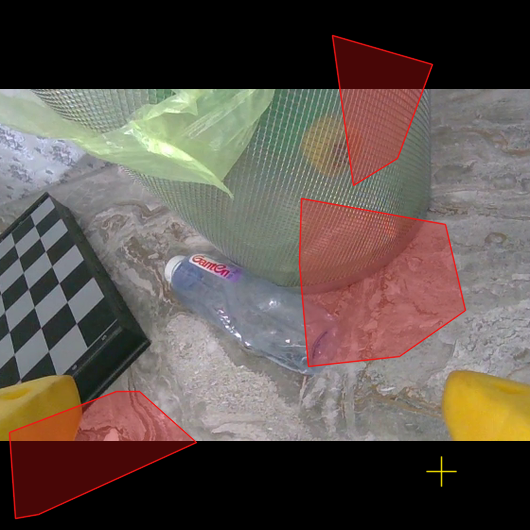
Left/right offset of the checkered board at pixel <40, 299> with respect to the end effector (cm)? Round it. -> Around 26 cm to the left.
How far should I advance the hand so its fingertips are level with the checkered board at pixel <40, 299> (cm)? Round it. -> The checkered board at pixel <40, 299>: 30 cm.
